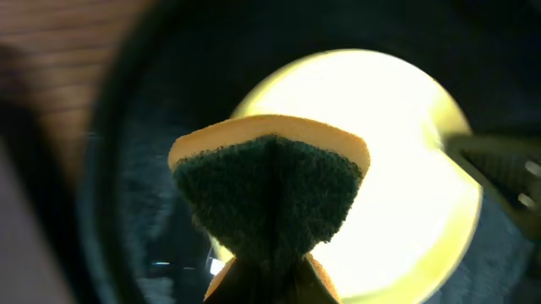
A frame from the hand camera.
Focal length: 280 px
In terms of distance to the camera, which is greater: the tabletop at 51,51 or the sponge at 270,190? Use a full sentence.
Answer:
Between the tabletop at 51,51 and the sponge at 270,190, the one lying at greater depth is the tabletop.
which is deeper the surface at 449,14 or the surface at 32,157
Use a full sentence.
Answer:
Of the surface at 449,14 and the surface at 32,157, the one with the larger depth is the surface at 449,14.
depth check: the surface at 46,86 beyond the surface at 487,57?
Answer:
No.
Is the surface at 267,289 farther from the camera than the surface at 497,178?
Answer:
No.
